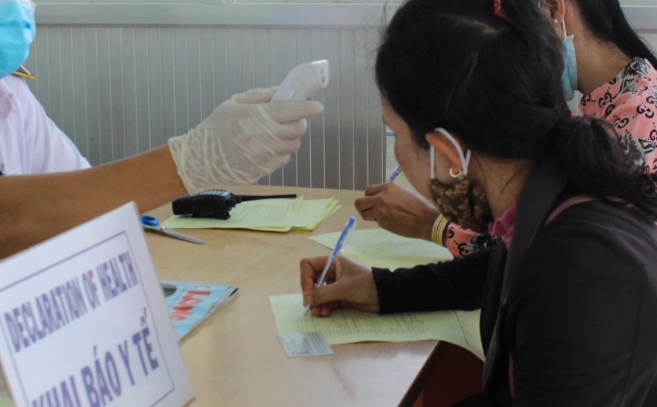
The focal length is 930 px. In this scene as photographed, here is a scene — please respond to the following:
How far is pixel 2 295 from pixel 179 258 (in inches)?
33.8

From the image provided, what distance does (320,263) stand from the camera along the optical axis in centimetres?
142

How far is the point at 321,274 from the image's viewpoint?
1417 millimetres

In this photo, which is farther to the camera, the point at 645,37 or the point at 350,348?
the point at 645,37

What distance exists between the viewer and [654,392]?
0.92 metres

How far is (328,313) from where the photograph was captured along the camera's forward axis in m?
1.37

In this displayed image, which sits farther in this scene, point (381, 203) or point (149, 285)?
point (381, 203)

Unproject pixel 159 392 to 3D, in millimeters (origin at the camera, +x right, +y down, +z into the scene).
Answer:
(-184, 205, 1016)

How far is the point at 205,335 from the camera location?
1295mm

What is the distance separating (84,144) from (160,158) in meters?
1.31

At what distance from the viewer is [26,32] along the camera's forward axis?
5.75 ft

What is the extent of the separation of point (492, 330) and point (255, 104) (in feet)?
1.43

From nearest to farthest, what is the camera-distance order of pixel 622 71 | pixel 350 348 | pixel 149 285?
pixel 149 285, pixel 350 348, pixel 622 71

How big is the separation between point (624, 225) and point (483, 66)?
23 centimetres

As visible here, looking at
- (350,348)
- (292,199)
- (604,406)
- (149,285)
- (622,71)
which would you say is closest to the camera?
(604,406)

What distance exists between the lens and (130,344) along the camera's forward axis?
3.22ft

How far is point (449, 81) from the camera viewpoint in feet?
3.44

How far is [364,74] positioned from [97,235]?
1.43 metres

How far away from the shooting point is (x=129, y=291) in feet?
3.29

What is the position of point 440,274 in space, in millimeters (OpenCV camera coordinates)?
(170, 107, 1418)

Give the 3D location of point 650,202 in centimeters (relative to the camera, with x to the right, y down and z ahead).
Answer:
(34, 0, 99)

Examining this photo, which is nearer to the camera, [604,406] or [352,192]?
[604,406]

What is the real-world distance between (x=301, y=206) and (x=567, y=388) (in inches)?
47.7
